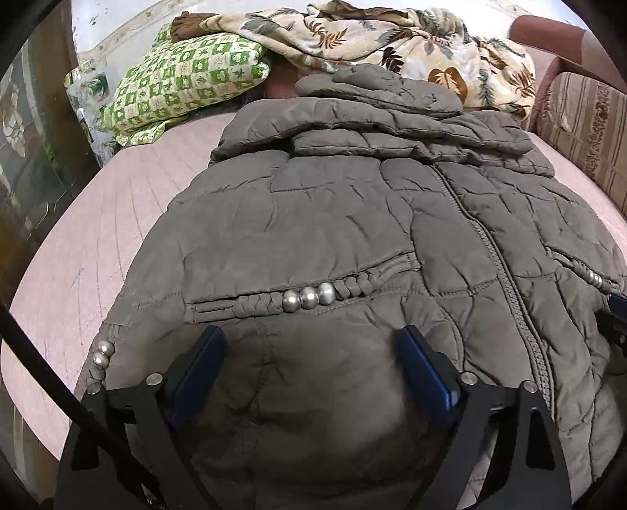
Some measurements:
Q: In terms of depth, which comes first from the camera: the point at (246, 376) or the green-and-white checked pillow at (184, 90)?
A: the point at (246, 376)
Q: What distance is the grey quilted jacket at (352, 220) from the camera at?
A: roughly 15.1 centimeters
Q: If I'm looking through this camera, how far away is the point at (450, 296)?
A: roughly 10.6 centimeters
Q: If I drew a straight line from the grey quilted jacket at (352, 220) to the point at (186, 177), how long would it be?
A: roughly 26.9 centimeters
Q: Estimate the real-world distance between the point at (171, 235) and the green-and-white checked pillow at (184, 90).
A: roughly 49.9 centimeters
